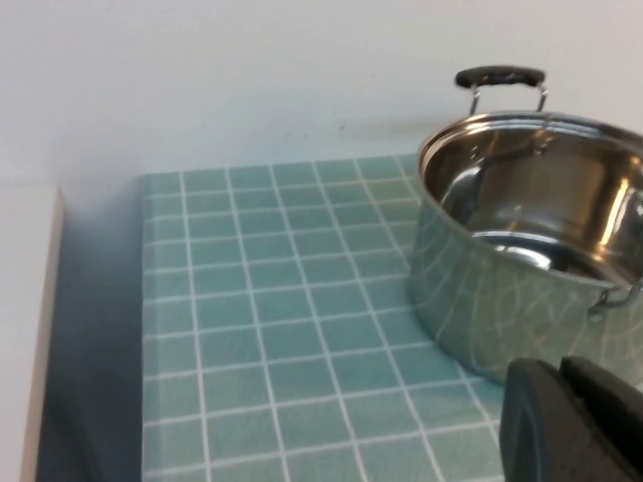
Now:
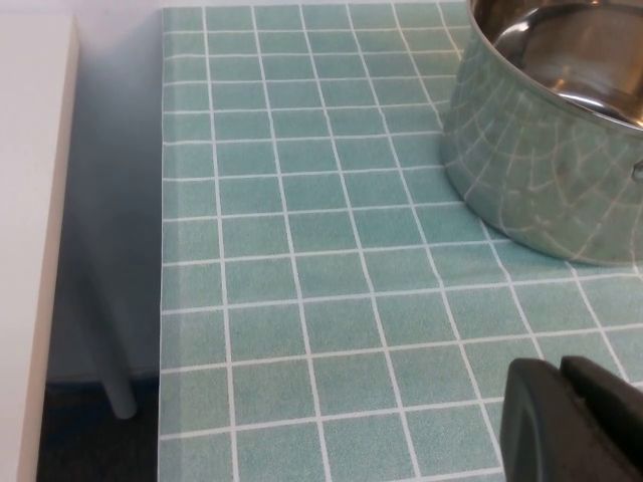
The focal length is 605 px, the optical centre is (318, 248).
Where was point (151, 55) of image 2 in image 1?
[132, 215]
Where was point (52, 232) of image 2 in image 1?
[33, 398]
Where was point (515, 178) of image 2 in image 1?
[481, 319]
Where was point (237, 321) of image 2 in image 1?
[220, 479]
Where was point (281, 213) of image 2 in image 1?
[261, 363]
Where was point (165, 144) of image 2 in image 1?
[145, 302]
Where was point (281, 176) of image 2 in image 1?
[259, 326]
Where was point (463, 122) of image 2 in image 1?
[427, 267]
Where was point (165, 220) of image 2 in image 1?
[146, 378]
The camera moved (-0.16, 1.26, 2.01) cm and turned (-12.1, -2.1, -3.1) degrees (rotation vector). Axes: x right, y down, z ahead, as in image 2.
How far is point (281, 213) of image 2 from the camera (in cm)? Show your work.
Same point in image 1: (261, 363)
Lens distortion: small
Without the rotation = (261, 363) rotated by (12.1, 2.1, 3.1) degrees = (282, 231)
Disparity in y = 231 - 213 = 18 px
Pixels from centre = 231 - 248 = -17 px
Depth = (focal length × move down - pixels from centre × move ahead) / disparity = (605 × 1.26 - (-17) × 2.01) / 18 = (762.3 - (-34.17)) / 18 = 796.47 / 18 = 44.2 cm
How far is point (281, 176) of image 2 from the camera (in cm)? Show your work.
Same point in image 1: (259, 326)
Lens distortion: small
Without the rotation = (259, 326) rotated by (12.1, 2.1, 3.1) degrees = (281, 195)
Disparity in y = 195 - 176 = 19 px
Pixels from centre = 195 - 248 = -53 px
Depth = (focal length × move down - pixels from centre × move ahead) / disparity = (605 × 1.26 - (-53) × 2.01) / 19 = (762.3 - (-106.53)) / 19 = 868.83 / 19 = 45.7 cm
